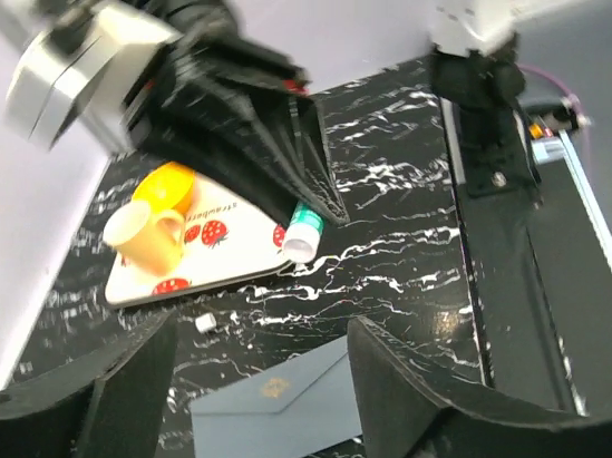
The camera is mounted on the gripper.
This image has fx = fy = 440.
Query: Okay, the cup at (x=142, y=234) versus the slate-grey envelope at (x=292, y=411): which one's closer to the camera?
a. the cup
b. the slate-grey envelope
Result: b.
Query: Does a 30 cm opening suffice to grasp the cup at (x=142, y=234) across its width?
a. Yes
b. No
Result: a.
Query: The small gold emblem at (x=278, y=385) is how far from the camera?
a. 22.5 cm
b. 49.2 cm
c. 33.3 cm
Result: b.
